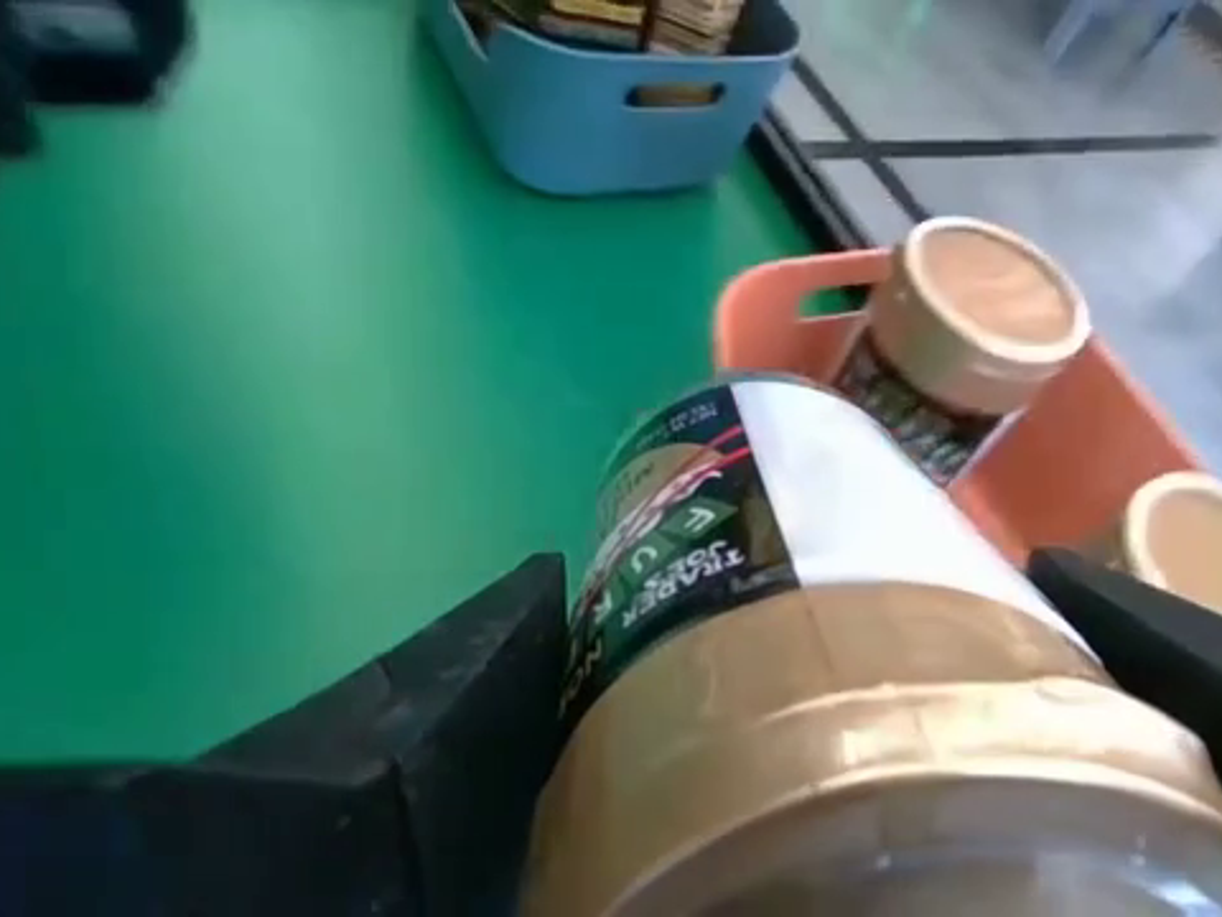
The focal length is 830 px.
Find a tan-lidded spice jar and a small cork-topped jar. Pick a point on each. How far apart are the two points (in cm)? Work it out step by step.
Tan-lidded spice jar: pixel (861, 750), depth ≈ 5.5 cm
Small cork-topped jar: pixel (976, 329), depth ≈ 23.0 cm
Difference in the image plane ≈ 8.4 cm
Depth difference = 23.0 - 5.5 = 17.5 cm
Straight-line distance = √(difference in the image plane² + depth difference²) = √(8.4² + 17.5²) = 19.4 cm
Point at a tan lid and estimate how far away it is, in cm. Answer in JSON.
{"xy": [1213, 548], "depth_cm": 20.2}
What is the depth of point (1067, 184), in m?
2.511
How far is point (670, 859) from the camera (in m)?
0.054
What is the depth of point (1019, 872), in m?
0.054
